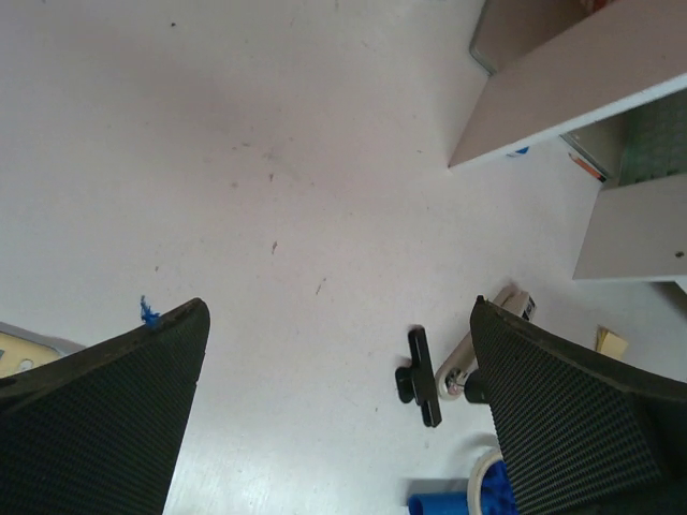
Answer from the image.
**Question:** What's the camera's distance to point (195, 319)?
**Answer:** 0.136 m

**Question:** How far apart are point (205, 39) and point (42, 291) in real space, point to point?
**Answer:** 0.239 m

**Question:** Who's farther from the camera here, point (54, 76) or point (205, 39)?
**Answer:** Point (205, 39)

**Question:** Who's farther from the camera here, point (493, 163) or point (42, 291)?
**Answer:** Point (493, 163)

